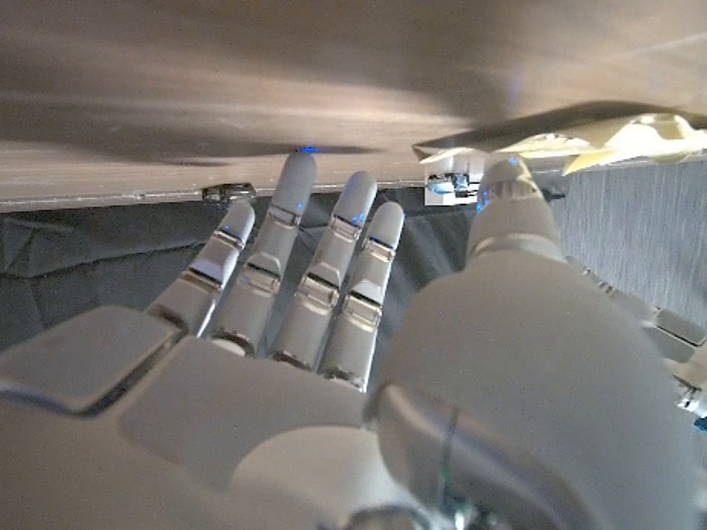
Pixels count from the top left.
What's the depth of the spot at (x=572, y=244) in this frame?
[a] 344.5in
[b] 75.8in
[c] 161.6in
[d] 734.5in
[b] 75.8in
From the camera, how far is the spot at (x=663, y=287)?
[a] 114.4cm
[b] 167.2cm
[b] 167.2cm
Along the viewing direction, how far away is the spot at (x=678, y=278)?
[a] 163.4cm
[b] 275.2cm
[a] 163.4cm
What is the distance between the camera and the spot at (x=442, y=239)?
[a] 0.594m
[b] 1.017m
[b] 1.017m
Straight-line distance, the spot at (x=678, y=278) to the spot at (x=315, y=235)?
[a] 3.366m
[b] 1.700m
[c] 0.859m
[b] 1.700m
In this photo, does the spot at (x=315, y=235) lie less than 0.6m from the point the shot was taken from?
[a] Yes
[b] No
[b] No
